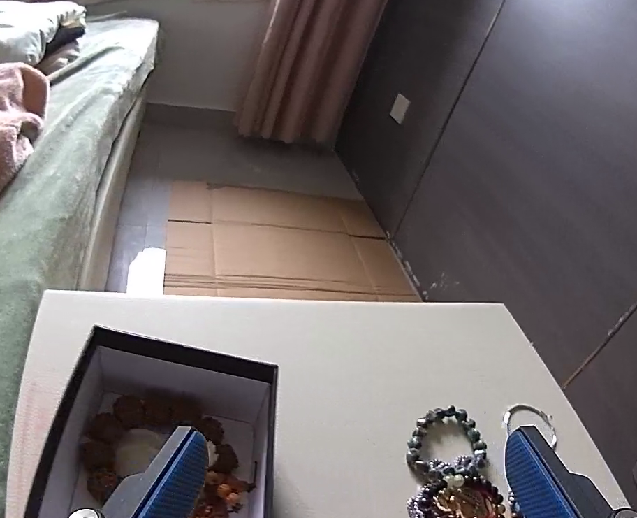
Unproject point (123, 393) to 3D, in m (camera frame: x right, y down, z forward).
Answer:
(-0.112, 0.072, 0.218)

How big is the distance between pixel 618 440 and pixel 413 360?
1.709 ft

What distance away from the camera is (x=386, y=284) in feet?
3.805

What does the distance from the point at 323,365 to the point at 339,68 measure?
1.462m

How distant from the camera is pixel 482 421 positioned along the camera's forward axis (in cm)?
29.3

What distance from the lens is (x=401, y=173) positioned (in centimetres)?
130.2

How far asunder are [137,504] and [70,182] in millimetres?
439

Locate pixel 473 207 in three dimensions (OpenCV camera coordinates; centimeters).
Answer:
(36.9, -13.0, 98.1)

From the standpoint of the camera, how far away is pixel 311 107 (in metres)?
1.621

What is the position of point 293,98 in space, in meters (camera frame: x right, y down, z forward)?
(-0.101, -0.600, 1.527)

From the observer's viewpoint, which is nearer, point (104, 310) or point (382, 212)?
point (104, 310)

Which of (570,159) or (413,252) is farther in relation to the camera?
(413,252)

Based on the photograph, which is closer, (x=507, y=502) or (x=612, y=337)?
(x=507, y=502)

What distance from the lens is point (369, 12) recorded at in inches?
54.98

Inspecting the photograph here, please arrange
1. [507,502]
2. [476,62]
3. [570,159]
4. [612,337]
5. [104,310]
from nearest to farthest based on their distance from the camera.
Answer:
[507,502]
[104,310]
[612,337]
[570,159]
[476,62]

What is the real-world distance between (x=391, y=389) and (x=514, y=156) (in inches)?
29.62

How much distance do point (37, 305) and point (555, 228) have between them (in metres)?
0.824

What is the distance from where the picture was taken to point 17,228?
1.054 ft

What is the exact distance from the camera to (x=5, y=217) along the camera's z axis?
1.073ft

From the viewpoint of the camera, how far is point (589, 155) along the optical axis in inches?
26.40

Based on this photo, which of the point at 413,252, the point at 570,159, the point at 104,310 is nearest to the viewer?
the point at 104,310

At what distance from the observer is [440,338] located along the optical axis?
35.7 centimetres

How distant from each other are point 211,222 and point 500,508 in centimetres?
107.2
